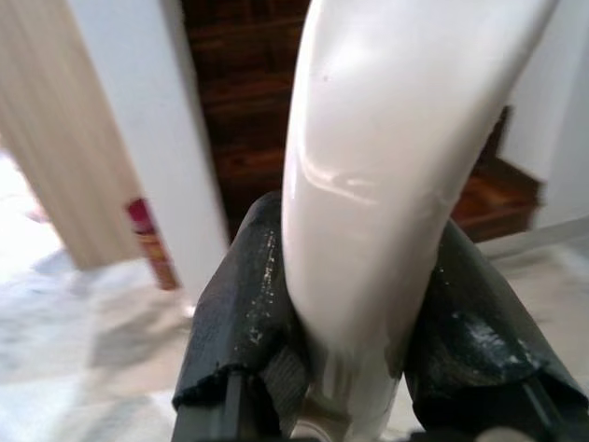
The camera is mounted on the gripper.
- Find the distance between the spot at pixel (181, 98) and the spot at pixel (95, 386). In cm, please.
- 73.1 cm
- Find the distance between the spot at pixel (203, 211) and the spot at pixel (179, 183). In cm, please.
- 8.2 cm
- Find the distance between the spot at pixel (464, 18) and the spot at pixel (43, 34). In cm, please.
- 118.6 cm
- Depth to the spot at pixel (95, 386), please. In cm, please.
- 94.5 cm
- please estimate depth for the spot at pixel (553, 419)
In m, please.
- 0.072 m
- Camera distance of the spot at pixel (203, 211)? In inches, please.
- 33.7 in
